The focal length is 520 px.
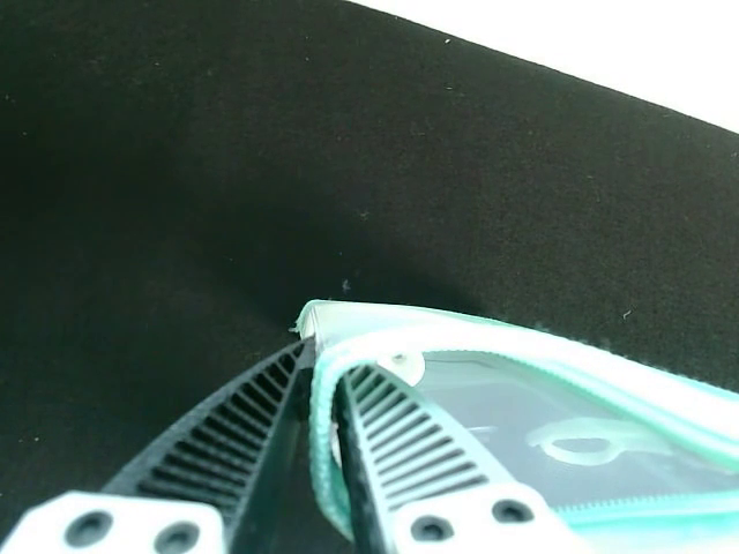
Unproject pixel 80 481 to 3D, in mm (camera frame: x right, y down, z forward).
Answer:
(-119, 92, 227)

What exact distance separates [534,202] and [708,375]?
131 mm

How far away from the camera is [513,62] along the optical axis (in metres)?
0.263

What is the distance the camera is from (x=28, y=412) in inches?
8.88

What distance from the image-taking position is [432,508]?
0.246 feet

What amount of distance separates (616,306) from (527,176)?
0.081 meters

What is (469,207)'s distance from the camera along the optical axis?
0.259 meters

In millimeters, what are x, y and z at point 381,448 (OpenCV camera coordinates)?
(5, 33, 97)

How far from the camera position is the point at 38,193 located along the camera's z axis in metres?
0.231

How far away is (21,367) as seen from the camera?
0.226 metres

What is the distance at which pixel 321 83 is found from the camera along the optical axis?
24.8cm

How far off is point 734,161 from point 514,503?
11.17 inches

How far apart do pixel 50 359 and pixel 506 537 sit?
0.721 feet

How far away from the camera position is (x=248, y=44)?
9.58 inches

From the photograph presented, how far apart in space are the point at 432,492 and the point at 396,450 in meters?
0.012

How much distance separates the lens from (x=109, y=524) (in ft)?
0.230

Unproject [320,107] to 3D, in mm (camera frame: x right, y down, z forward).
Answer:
(-17, -76, 249)

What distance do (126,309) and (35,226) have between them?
0.173ft
